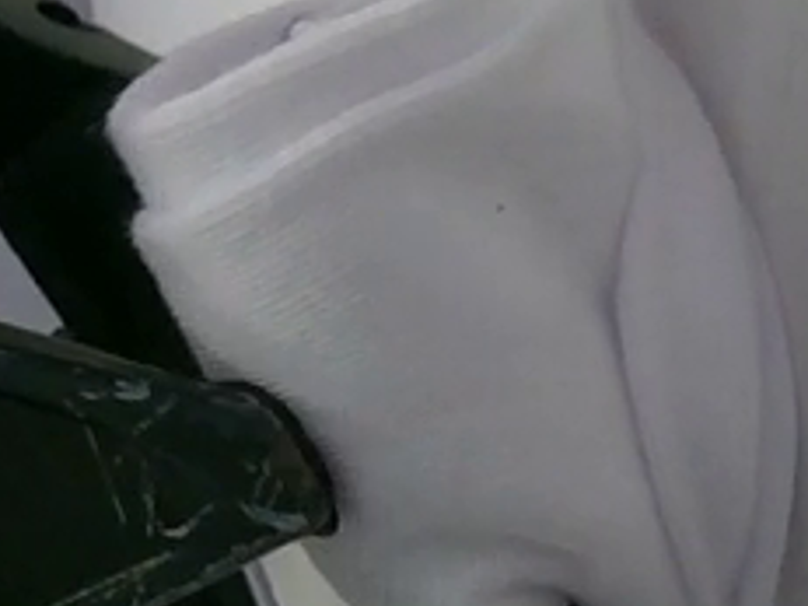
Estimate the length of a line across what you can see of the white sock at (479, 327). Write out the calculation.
Physical size ≈ 4.6 cm
Opposite edges: (300, 418), (737, 196)
Size in pixels = √((737 - 300)² + (418 - 196)²) = 490 px
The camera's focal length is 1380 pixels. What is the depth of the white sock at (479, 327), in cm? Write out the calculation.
Distance from the camera = focal length · physical size / size in pixels = 1380 · 4.6 / 490 = 13.0 cm
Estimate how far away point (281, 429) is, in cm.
12.0
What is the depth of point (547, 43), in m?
0.118
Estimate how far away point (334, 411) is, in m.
0.122
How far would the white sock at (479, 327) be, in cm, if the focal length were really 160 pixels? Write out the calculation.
Distance from the camera = focal length · physical size / size in pixels = 160 · 4.6 / 490 = 1.5 cm
